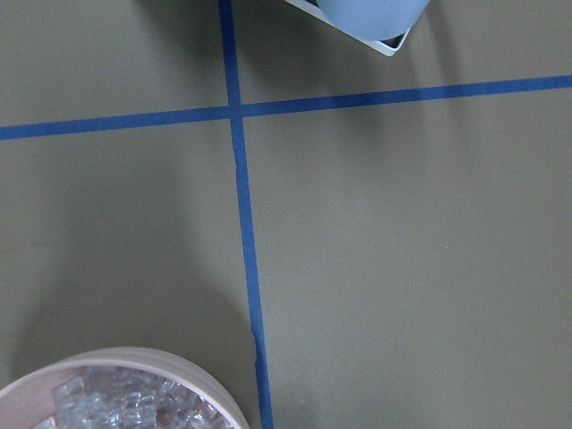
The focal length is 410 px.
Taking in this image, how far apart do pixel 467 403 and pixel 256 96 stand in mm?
317

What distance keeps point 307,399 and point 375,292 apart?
0.108 metres

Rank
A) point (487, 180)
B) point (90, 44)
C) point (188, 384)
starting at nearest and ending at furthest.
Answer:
point (188, 384) < point (90, 44) < point (487, 180)

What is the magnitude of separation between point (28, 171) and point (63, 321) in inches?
4.89

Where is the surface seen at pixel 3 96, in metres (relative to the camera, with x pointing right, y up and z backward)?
(-0.223, 0.092, -0.323)

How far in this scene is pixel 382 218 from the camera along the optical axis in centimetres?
34.3

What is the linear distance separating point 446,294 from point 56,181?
33.3 centimetres

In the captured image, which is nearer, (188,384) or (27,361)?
(188,384)

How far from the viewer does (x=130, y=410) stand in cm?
30.9

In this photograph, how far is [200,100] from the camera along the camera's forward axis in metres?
0.330

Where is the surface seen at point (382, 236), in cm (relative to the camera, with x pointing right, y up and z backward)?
(8.0, -1.9, -34.4)

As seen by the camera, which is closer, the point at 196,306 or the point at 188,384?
the point at 188,384

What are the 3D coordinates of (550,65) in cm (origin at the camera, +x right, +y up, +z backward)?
(21.8, 12.2, -34.1)

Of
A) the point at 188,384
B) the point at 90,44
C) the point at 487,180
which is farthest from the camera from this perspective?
the point at 487,180

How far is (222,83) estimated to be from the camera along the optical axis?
0.330 meters

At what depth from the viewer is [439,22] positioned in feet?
1.098

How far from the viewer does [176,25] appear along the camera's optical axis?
12.81 inches

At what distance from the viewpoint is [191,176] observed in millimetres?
334

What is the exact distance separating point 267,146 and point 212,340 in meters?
0.167

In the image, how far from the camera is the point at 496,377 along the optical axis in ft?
1.171

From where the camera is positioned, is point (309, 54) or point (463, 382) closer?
point (309, 54)

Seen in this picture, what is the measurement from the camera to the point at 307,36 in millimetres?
330

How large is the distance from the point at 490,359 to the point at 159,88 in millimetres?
358
